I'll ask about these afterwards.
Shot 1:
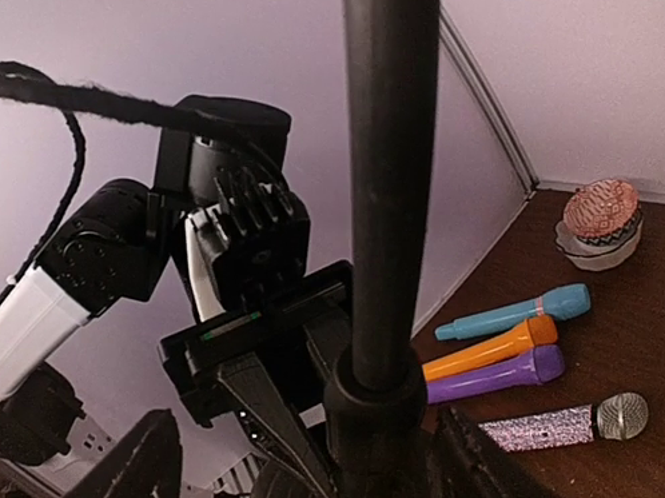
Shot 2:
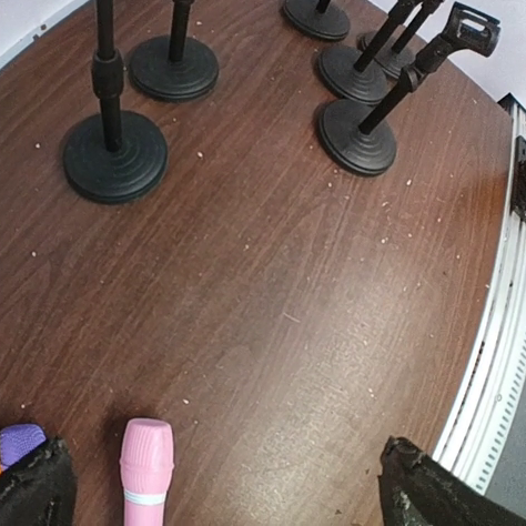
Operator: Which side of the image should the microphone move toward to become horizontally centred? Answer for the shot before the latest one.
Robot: Left
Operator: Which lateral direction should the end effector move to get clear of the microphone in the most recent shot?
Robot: Right
